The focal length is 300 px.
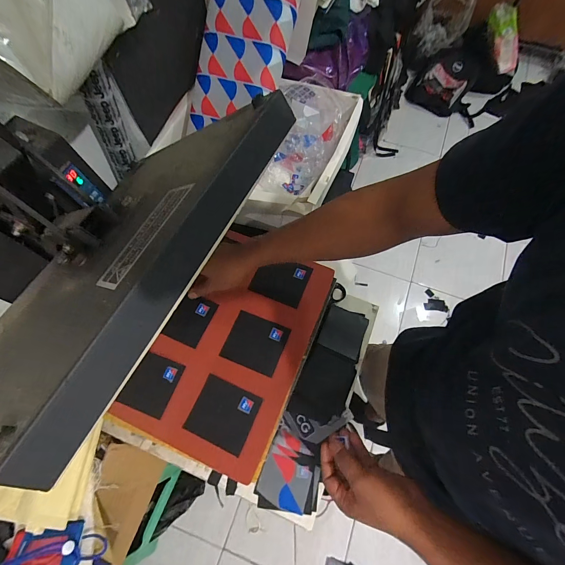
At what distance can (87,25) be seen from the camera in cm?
42.8

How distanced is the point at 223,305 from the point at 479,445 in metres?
0.413

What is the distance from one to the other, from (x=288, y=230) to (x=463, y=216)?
8.64 inches

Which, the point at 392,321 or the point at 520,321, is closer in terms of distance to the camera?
the point at 520,321

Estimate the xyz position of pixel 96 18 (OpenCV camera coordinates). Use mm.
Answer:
(-269, -382, 436)

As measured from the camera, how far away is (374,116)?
140.1 cm

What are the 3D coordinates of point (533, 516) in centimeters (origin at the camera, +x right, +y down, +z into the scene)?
(19.0, 17.7, 22.8)

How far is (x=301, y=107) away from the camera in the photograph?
798 mm

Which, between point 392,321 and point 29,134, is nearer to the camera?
point 29,134

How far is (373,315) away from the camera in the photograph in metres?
0.688

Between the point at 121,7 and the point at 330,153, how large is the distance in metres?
0.488

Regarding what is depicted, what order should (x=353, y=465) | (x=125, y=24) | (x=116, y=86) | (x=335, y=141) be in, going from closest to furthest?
(x=353, y=465)
(x=125, y=24)
(x=116, y=86)
(x=335, y=141)

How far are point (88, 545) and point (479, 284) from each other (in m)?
1.487

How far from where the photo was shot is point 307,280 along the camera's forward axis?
1.867 feet

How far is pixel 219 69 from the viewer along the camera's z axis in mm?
651

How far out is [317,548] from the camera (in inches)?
39.94

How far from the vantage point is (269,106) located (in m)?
0.303

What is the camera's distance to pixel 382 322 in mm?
1392

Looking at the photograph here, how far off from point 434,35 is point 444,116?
41.5 centimetres

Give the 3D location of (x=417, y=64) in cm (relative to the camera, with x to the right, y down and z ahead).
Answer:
(82.8, -133.4, 184.5)

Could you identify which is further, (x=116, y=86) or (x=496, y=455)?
(x=116, y=86)

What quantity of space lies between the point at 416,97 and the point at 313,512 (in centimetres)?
198.8

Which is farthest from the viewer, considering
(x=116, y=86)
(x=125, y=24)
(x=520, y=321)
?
(x=116, y=86)
